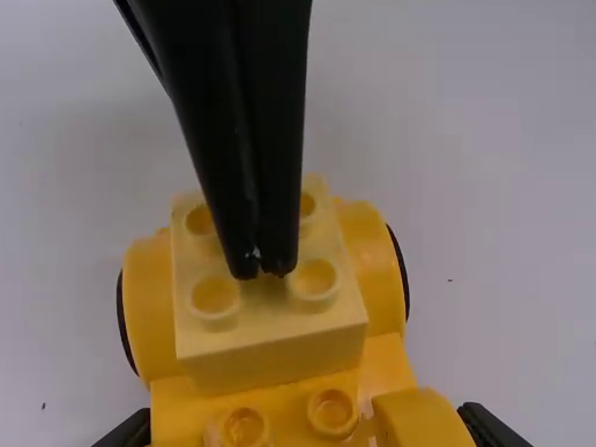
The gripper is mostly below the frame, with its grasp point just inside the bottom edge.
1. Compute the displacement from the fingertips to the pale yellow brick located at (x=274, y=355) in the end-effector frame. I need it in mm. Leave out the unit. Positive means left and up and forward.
[6, 24, -5]
